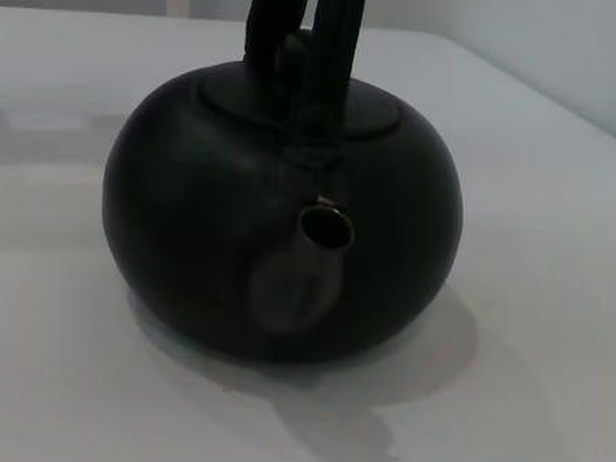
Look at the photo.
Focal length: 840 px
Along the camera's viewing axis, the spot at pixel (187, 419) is 27.7 centimeters out.
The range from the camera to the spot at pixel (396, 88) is 63.3 centimeters.
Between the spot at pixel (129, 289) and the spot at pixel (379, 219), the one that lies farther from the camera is the spot at pixel (129, 289).
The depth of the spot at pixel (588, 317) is 37.5 centimeters.
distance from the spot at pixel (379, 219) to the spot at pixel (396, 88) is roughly 37.5 centimeters
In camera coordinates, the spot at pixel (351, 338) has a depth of 29.3 centimeters.
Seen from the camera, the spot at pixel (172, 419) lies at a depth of 27.6 centimeters.
